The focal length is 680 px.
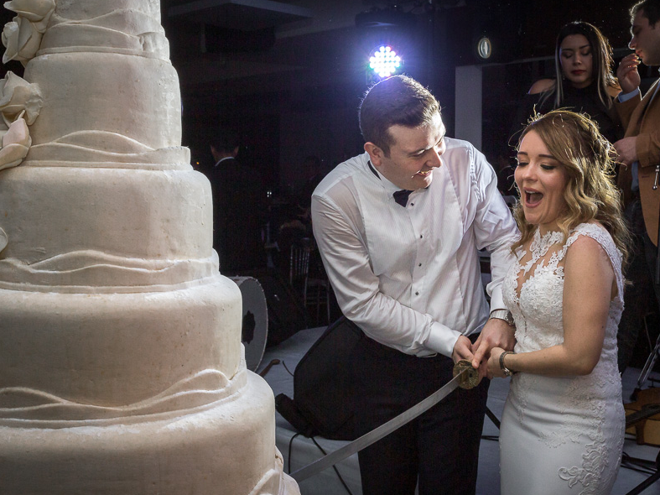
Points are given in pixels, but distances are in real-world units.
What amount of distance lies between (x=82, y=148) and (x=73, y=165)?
0.16ft

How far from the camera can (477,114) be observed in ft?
29.9

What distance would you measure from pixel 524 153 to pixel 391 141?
1.51 ft

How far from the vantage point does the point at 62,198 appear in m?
1.56

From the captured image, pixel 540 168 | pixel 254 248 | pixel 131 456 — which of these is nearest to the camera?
pixel 131 456

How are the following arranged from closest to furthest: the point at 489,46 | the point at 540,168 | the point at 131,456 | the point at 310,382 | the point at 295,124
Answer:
1. the point at 131,456
2. the point at 540,168
3. the point at 310,382
4. the point at 489,46
5. the point at 295,124

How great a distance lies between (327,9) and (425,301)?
28.8 ft

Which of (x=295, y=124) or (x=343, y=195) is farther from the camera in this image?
(x=295, y=124)

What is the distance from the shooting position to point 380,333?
8.33 ft

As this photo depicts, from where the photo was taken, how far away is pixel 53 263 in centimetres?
156

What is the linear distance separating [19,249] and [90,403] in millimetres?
398

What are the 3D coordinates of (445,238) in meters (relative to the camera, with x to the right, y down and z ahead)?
(0.44, -0.03, 2.57)

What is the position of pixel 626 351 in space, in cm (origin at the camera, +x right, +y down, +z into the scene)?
(180, 63, 411)

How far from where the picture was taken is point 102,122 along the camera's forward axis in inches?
64.4

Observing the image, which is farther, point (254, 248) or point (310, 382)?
point (254, 248)

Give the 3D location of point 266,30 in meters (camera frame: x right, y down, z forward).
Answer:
(-1.02, -3.46, 10.83)

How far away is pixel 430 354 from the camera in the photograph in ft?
8.41

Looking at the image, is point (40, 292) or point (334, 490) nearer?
point (40, 292)

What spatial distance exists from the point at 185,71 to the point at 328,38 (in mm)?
3219

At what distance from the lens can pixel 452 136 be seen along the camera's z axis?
8.84 metres

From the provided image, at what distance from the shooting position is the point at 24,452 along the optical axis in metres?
1.45

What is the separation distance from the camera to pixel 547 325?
2.20 meters

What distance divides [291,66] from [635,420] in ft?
34.2
